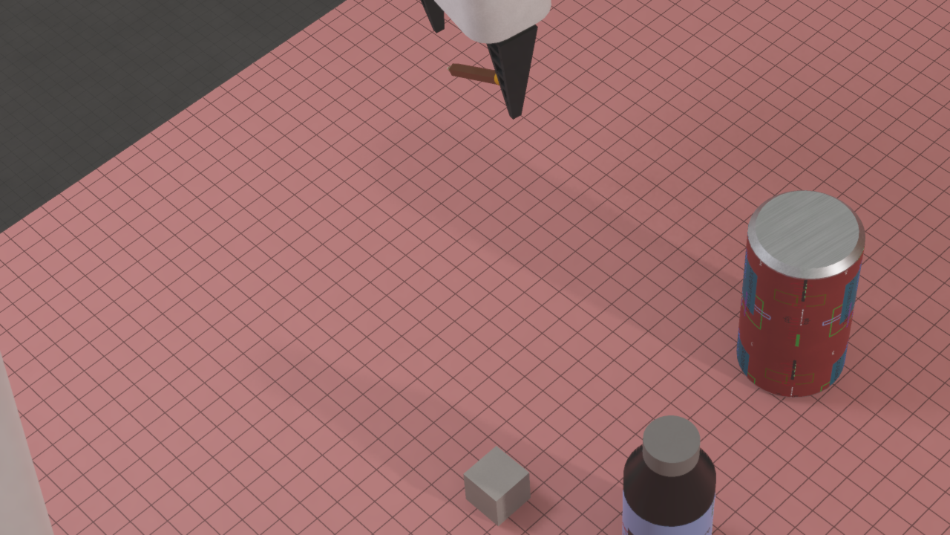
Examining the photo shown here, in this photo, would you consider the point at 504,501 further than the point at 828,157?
No

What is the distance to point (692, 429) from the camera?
37.98 inches

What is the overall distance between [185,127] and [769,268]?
460 millimetres

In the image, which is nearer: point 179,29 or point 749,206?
point 749,206

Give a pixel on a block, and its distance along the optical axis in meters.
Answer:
(497, 485), 1.053 meters

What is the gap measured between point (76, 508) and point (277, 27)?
1.36m

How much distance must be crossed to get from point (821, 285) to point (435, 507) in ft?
0.85

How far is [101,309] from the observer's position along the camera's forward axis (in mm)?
1186

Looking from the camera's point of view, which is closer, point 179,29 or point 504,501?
point 504,501

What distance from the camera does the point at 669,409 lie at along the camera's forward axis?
1113mm

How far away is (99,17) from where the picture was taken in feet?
7.89

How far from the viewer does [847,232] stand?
103.5 cm

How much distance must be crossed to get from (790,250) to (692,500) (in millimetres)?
157

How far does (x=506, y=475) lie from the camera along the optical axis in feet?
3.47

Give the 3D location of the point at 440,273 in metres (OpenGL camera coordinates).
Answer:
(-0.022, -0.004, -1.190)

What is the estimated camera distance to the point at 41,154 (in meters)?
2.25

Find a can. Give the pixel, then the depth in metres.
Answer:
[798,292], 1.031 metres

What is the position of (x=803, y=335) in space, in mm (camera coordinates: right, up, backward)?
(190, -39, -1061)

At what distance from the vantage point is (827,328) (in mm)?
1059
